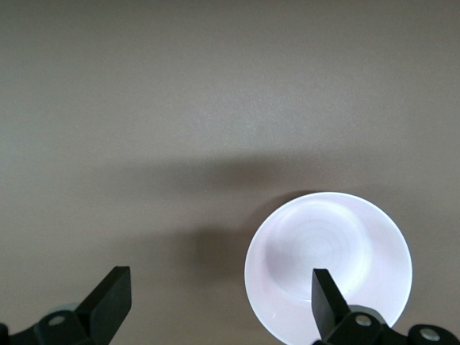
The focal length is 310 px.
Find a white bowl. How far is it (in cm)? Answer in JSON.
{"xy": [339, 233], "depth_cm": 26.4}
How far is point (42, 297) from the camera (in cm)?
27.6
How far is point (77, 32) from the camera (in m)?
0.261
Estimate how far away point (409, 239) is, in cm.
26.6
